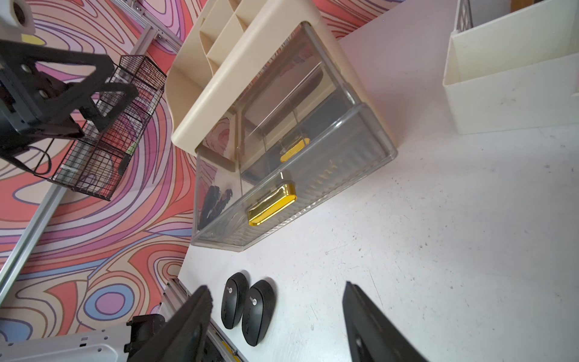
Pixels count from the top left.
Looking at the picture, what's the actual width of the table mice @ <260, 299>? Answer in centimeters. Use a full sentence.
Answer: Edge to edge, the table mice @ <260, 299> spans 5.5 cm.
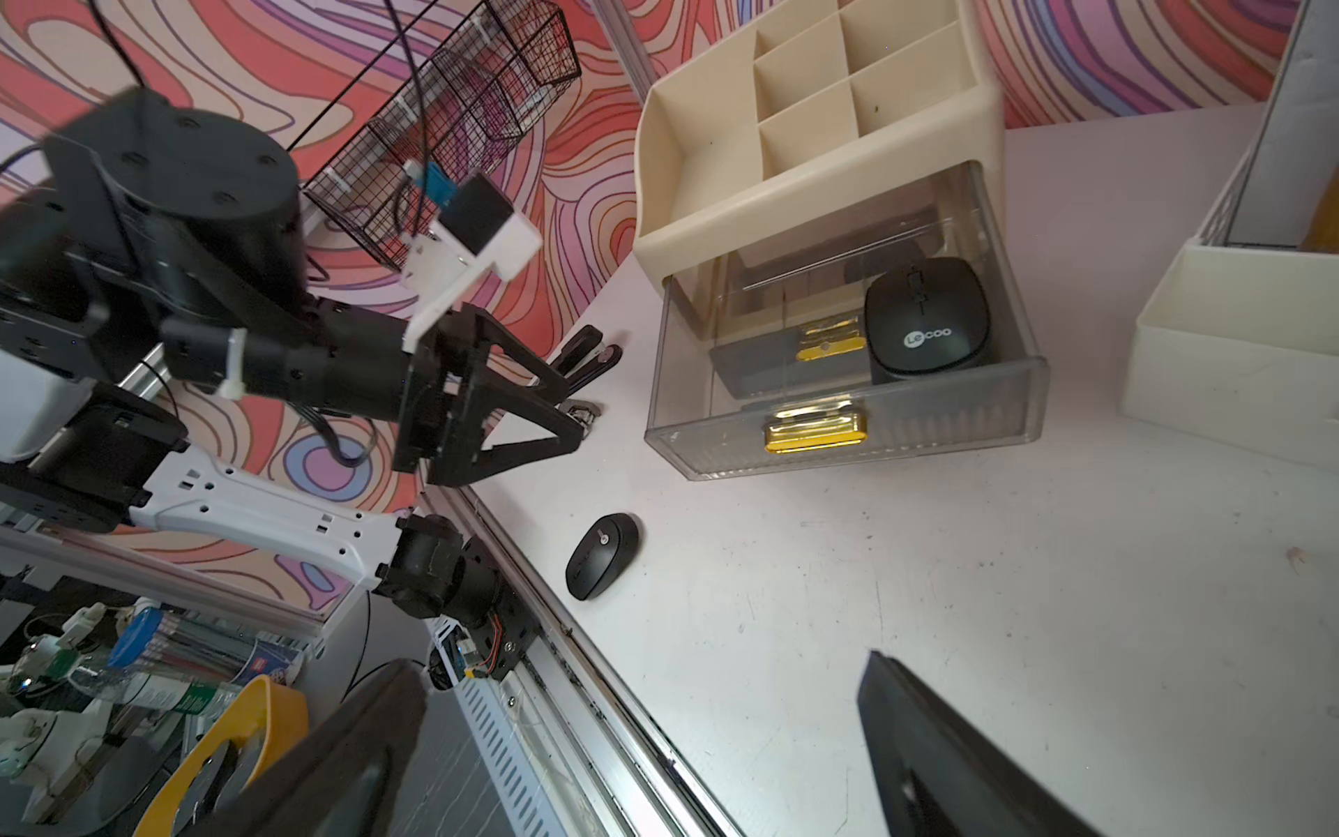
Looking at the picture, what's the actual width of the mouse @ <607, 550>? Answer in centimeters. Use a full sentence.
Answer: Edge to edge, the mouse @ <607, 550> spans 5.7 cm.
